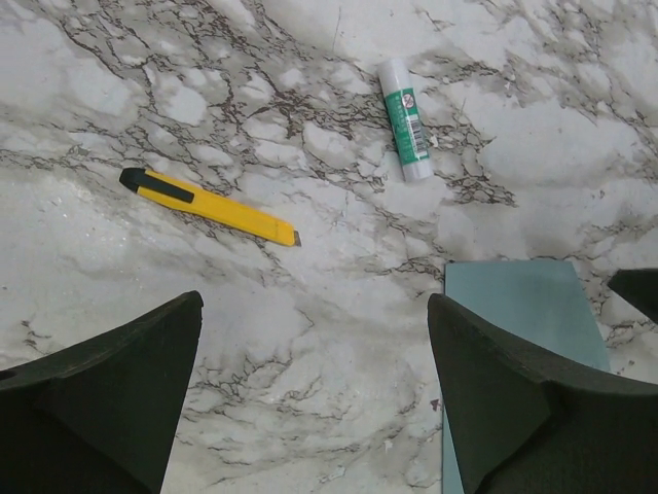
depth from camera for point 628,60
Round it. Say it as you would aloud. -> thirty-seven centimetres
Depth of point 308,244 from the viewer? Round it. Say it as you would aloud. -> twenty-seven centimetres
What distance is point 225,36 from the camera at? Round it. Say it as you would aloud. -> twenty-four centimetres
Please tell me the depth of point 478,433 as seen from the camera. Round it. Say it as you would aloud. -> ten centimetres
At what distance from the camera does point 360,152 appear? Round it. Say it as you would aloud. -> twenty-eight centimetres
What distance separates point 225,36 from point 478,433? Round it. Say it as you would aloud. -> twenty-five centimetres
